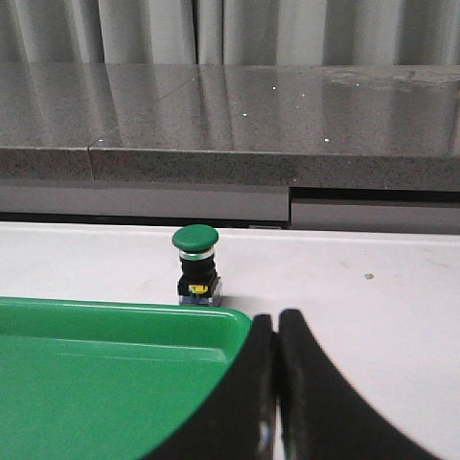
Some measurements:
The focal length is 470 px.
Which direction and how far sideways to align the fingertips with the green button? Left by 7.0 cm.
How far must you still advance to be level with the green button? 25.6 cm.
